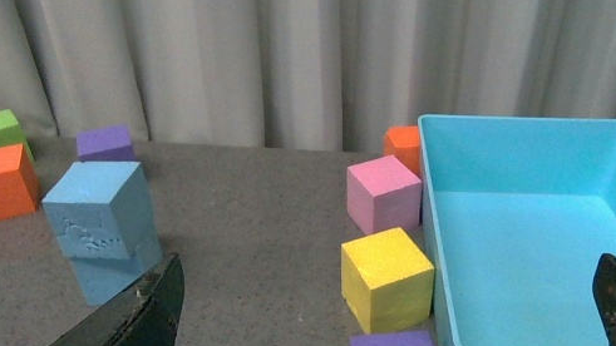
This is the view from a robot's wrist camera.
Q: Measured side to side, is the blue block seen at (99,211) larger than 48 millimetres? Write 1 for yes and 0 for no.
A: 1
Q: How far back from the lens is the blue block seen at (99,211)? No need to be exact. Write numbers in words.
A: Three hundred ninety-one millimetres.
